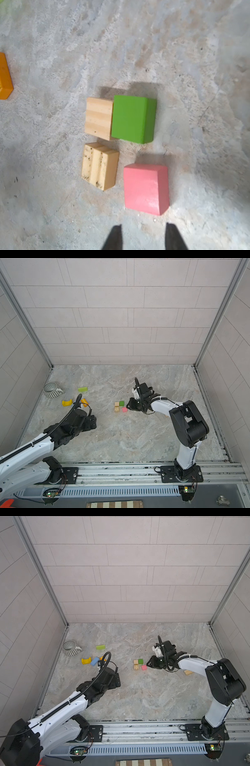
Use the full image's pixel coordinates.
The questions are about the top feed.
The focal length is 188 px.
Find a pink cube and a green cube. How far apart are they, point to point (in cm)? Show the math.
Pink cube: at (145, 188), depth ≈ 13.1 cm
Green cube: at (132, 119), depth ≈ 13.4 cm
Gap in the image plane ≈ 4.6 cm
Depth gap = 13.4 - 13.1 = 0.3 cm
Distance = √(gap in the image plane² + depth gap²) = √(4.6² + 0.3²) = 4.6 cm
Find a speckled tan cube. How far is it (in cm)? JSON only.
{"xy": [99, 165], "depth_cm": 15.6}
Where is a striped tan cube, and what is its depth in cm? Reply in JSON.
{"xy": [99, 118], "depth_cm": 15.4}
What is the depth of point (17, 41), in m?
0.253
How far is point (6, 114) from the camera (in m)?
0.286
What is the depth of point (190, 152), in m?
0.127
